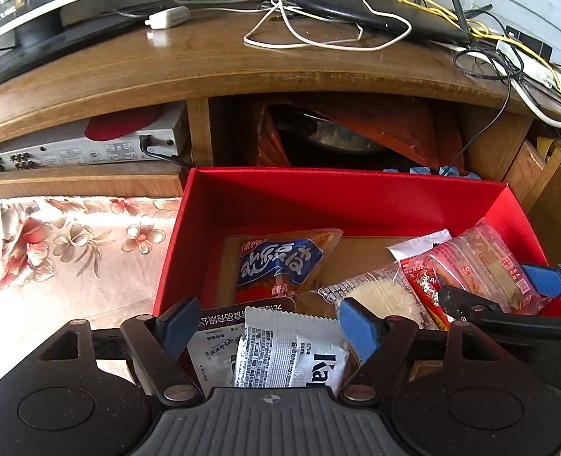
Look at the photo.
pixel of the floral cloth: (76,251)
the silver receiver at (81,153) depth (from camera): 10.6 inches.
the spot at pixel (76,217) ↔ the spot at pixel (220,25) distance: 11.0 inches.
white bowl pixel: Not found.
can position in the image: Can not visible.
